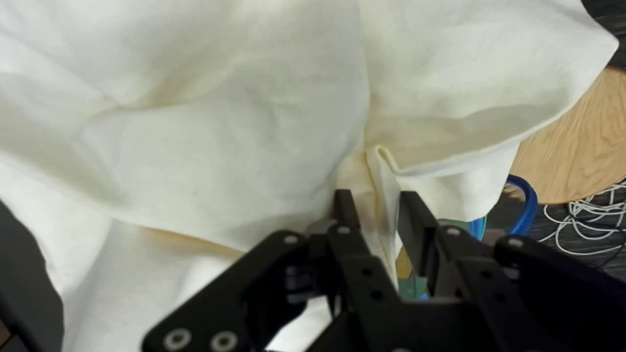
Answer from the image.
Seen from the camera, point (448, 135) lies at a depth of 18.5 cm.
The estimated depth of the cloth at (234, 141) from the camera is 16.8 cm.
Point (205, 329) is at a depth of 8.1 cm.
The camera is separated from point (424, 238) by 13.8 cm.
